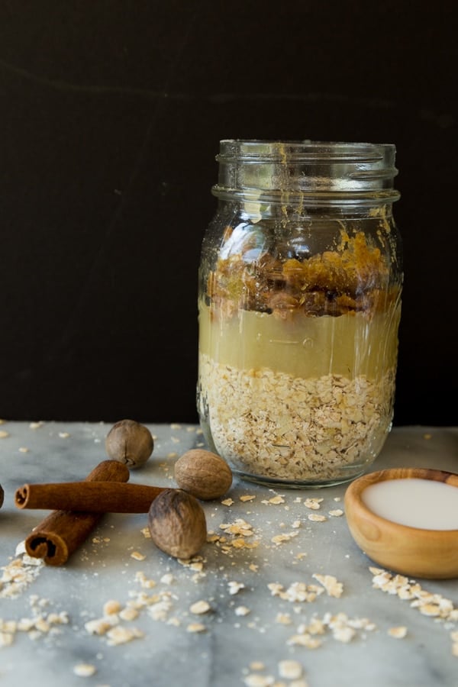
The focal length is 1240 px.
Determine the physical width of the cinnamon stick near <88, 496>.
Looks like 1.0 cm.
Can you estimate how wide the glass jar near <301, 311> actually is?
Roughly 7.5 cm.
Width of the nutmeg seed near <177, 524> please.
That'd be about 2.0 cm.
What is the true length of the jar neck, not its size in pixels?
Approximately 6.6 cm.
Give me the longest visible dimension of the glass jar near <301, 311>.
I'd guess 12.9 cm.
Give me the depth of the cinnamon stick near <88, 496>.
The cinnamon stick near <88, 496> sits about 43.6 cm away.
